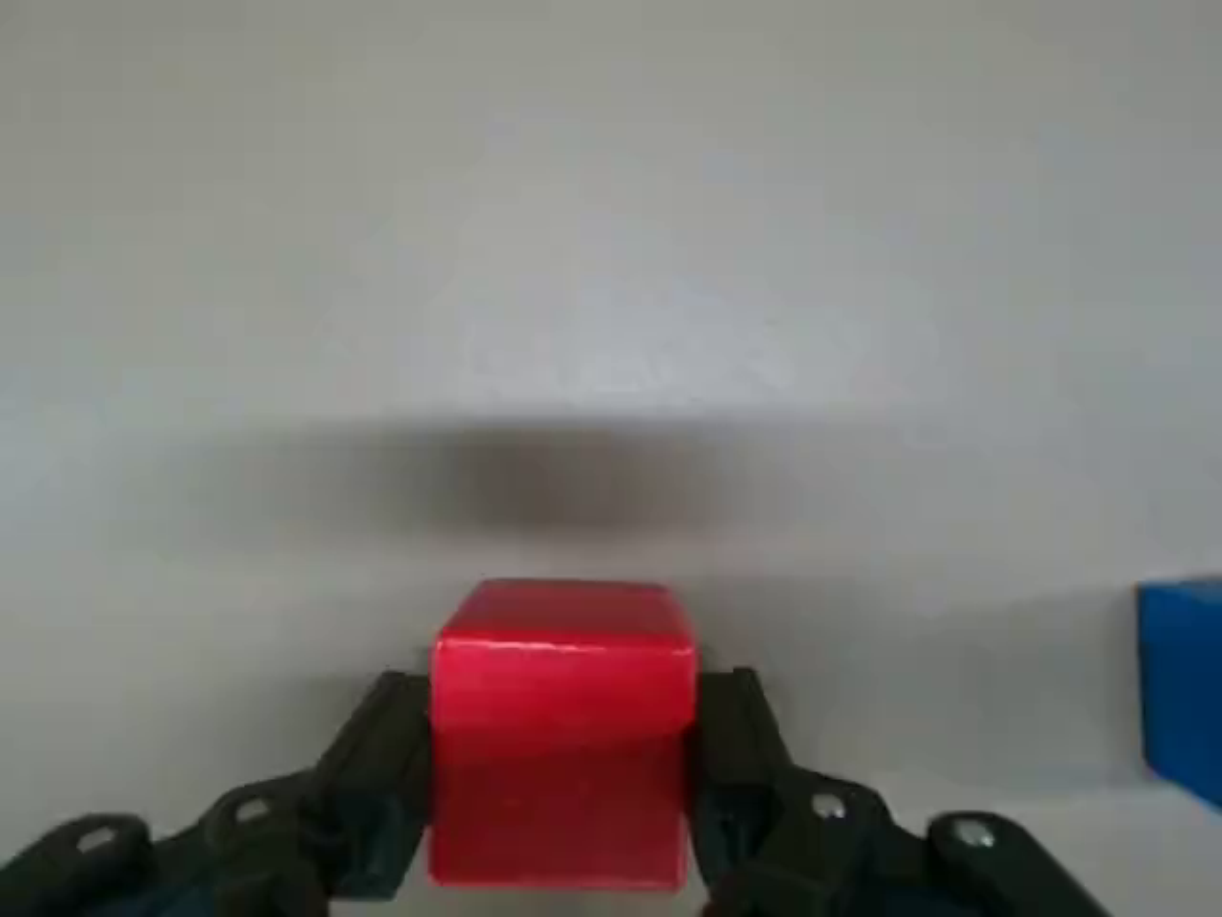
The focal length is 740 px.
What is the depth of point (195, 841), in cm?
9.1
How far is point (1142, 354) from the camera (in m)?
0.187
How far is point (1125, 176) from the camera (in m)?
0.184
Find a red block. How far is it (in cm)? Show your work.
Pixel: (560, 761)
Opposite edges: (432, 731), (684, 736)
Apparent size = sqrt((684 - 432)**2 + (736 - 731)**2) = 252 px
Actual size ~ 4.2 cm
Depth = focal length * actual size / apparent size = 740 * 4.2 / 252 = 12.3 cm
